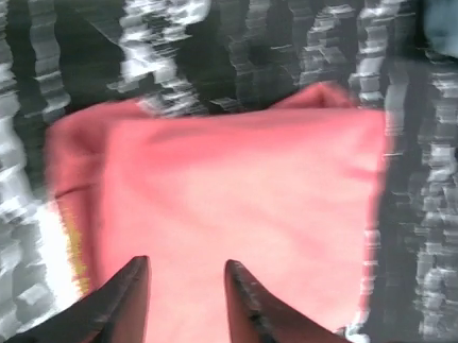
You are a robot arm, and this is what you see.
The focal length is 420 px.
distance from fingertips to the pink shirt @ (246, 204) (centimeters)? 13.4
